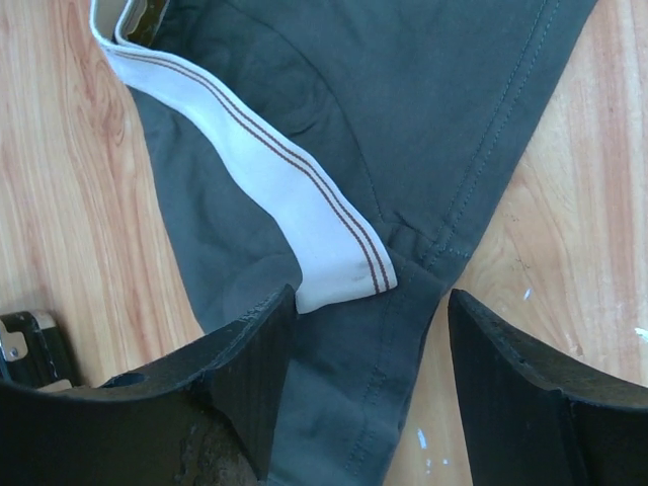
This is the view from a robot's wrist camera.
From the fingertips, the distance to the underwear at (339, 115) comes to 0.083 meters.
